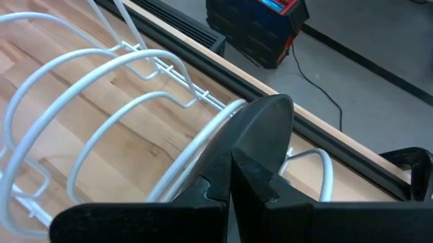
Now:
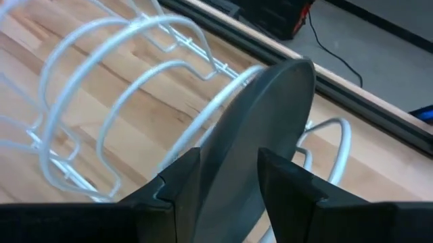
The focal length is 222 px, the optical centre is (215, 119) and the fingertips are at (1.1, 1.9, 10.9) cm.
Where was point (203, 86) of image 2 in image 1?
[182, 114]
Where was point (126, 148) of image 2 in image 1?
[98, 185]
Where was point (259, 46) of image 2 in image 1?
[239, 81]
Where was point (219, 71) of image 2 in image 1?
[200, 98]
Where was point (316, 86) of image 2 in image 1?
[294, 126]
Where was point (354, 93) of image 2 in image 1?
[331, 135]
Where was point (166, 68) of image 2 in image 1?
[146, 99]
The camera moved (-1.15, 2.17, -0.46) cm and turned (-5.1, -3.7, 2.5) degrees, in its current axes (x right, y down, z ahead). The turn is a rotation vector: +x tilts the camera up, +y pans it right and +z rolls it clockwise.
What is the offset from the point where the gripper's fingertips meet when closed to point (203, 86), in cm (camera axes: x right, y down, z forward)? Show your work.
Match in image 1: (182, 114)
Lens distortion: small
Without the rotation = (182, 114) rotated by (5.1, 3.7, -2.5) degrees = (196, 95)
Disparity in y = 95 - 86 = 9 px, too small to triangulate
Estimated depth ≈ 32.0 cm
Right of the camera ≈ -1.8 cm
Down from the camera ≈ -4.9 cm
Offset = (right, down, depth) - fingertips = (-1.8, -4.9, 32.0) - (1.1, 1.9, 10.9) = (-2.9, -6.8, 21.1) cm
Would the fingertips close on that exact spot? no
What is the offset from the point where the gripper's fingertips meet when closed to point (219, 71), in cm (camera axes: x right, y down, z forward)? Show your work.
Match in image 1: (200, 98)
Lens distortion: small
Without the rotation = (200, 98) rotated by (5.1, 3.7, -2.5) degrees = (213, 78)
Disparity in y = 78 - 71 = 7 px, too small to triangulate
Estimated depth ≈ 32.6 cm
Right of the camera ≈ 0.6 cm
Down from the camera ≈ -7.2 cm
Offset = (right, down, depth) - fingertips = (0.6, -7.2, 32.6) - (1.1, 1.9, 10.9) = (-0.5, -9.1, 21.7) cm
Would the fingertips close on that exact spot? no
